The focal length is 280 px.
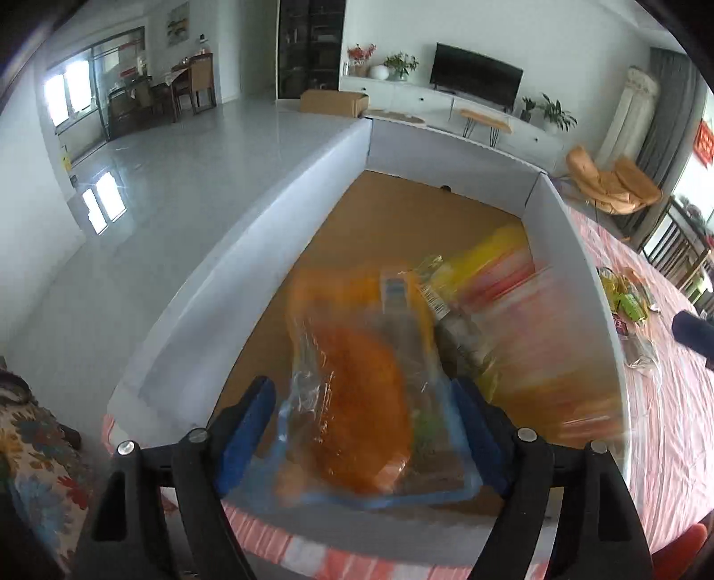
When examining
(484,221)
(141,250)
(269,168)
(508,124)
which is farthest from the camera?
(508,124)

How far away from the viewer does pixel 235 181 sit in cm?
156.0

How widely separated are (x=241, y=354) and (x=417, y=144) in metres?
0.383

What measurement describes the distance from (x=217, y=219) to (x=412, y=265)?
1413mm

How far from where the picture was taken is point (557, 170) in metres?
1.950

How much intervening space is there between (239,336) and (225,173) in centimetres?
191.5

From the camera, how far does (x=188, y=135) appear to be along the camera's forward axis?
2126 mm

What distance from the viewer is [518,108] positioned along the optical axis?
6.003 feet

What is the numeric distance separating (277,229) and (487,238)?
0.269 metres

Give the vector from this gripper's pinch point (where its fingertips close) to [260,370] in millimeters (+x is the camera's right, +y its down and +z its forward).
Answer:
(-78, 15, 71)

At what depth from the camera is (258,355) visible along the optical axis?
0.209 metres

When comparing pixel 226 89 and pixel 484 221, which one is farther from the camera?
pixel 226 89

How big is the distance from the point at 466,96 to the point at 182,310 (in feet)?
9.763

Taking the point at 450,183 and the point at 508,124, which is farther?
the point at 508,124

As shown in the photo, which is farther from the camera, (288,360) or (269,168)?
(269,168)

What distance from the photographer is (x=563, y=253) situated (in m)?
0.231

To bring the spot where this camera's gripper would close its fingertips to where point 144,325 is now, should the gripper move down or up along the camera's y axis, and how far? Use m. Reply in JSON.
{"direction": "down", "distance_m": 0.052}

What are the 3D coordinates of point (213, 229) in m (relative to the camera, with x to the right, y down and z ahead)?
(-0.791, -0.406, 1.284)

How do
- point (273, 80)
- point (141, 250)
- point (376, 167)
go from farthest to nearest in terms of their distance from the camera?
1. point (273, 80)
2. point (141, 250)
3. point (376, 167)

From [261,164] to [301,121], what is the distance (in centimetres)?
88.9

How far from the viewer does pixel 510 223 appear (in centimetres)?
36.9

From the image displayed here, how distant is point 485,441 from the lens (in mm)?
72

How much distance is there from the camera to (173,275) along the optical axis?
1.090 m

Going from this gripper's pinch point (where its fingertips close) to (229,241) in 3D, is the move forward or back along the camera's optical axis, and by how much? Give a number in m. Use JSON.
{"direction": "forward", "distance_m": 0.050}

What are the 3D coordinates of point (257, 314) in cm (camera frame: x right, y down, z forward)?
(-8.9, 0.8, 22.7)

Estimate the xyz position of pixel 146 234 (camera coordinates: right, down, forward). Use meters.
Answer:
(-1.287, -0.429, 1.242)

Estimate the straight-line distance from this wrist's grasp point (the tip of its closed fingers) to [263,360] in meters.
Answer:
0.108
